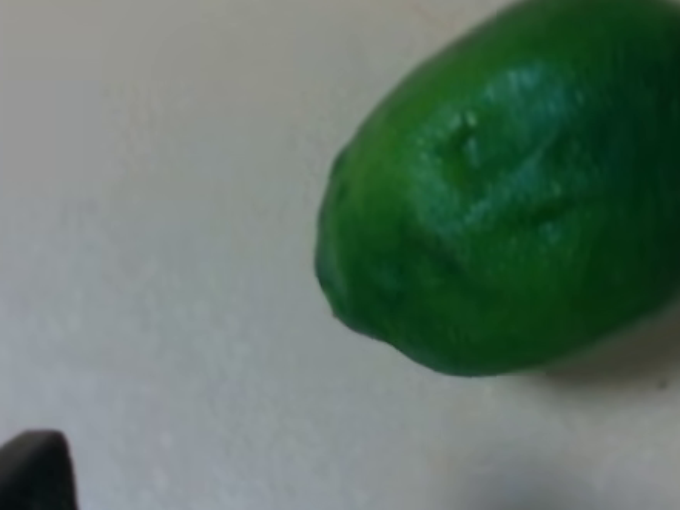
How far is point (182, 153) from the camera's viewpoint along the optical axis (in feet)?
0.76

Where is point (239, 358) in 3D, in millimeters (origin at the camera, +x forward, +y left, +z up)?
(233, 24, -25)

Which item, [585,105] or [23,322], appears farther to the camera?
[23,322]

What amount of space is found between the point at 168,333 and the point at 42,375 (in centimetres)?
3.8

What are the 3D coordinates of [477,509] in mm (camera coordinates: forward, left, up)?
(219, -32, -59)

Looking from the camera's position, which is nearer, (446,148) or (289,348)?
(446,148)

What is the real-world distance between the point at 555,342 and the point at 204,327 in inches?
4.12

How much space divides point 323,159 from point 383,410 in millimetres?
61

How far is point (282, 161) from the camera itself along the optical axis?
0.729 ft

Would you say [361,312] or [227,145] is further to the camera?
[227,145]

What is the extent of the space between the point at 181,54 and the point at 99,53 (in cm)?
2.2

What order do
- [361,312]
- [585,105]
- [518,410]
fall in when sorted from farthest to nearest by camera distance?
[518,410]
[361,312]
[585,105]

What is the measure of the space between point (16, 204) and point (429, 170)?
0.13 meters

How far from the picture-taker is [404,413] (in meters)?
0.22

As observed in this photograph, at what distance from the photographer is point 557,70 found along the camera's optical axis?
0.14m

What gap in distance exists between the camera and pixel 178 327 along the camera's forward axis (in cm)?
23.7

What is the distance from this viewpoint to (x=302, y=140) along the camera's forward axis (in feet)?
0.72

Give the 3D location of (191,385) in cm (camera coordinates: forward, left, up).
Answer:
(23.8, 3.7, -3.3)

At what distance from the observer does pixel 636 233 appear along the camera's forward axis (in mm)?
146

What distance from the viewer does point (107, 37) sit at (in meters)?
0.23

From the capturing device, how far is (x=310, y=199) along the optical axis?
0.22 m

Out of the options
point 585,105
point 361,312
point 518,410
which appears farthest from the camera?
point 518,410

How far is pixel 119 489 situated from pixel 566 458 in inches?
4.53
